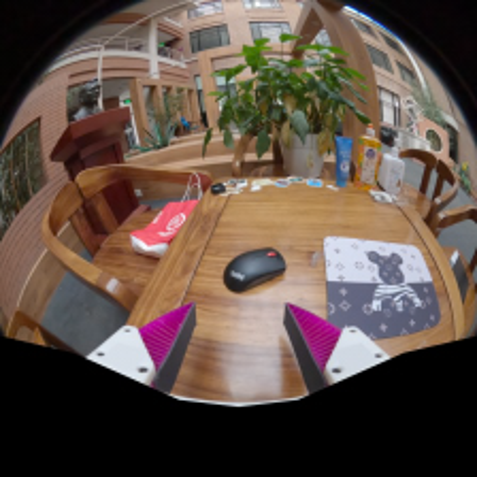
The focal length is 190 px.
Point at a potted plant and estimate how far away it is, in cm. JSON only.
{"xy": [314, 122], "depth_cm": 78.1}
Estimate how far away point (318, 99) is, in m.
0.63
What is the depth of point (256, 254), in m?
0.28
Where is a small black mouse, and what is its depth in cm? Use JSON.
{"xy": [250, 269], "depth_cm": 26.6}
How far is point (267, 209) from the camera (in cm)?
43.7
